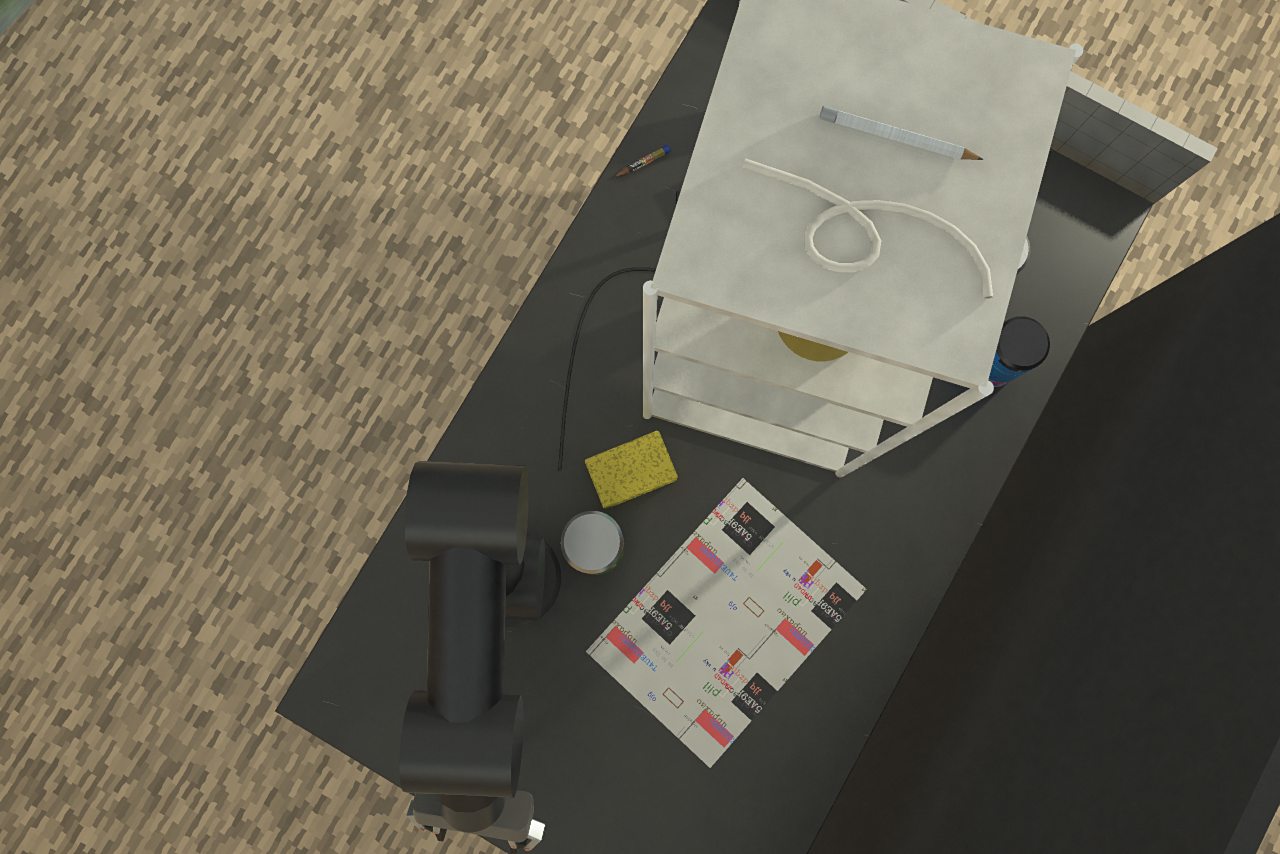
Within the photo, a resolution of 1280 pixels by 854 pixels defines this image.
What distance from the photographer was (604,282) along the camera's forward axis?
1.459 m

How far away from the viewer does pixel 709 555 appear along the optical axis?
1.410 m

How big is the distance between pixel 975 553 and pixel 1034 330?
62.3cm

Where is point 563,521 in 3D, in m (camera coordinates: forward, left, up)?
(1.417, 0.098, -0.121)

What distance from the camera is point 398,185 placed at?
247.4 centimetres

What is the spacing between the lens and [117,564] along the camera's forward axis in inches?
92.69

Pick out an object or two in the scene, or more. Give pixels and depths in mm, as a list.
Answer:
- pencil (644, 161): 1476 mm

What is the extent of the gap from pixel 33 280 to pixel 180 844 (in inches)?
49.46

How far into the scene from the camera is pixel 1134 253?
8.027 ft

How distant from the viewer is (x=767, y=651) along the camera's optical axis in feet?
4.569

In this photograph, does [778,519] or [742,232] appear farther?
[778,519]

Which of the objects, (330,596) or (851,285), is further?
(330,596)

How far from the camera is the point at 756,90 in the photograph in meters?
0.852

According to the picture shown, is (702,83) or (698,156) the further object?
(702,83)

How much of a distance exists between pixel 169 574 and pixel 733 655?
4.828ft

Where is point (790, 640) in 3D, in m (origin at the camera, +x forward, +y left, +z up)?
(1.395, -0.189, -0.269)

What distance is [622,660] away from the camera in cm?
139.2

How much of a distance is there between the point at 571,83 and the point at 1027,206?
183.4 cm
